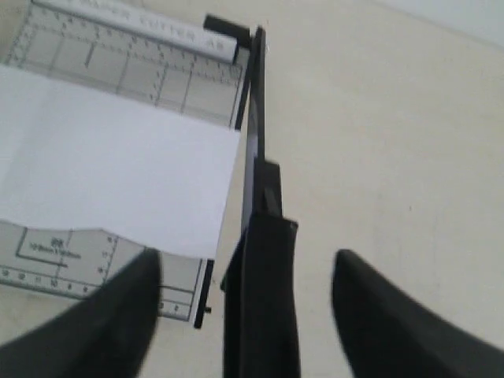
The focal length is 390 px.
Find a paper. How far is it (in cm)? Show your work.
Position in the image: (93, 159)
Edges: (93, 228), (120, 99)
Size in the image = √((120 − 93)² + (228 − 99)²) = 132 px
Physical size ≈ 9.9 cm
Depth = focal length × physical size / size in the image = 390 × 9.9 / 132 = 29.2 cm
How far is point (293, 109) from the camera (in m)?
0.38
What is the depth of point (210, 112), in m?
0.31
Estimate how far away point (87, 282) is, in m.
0.26
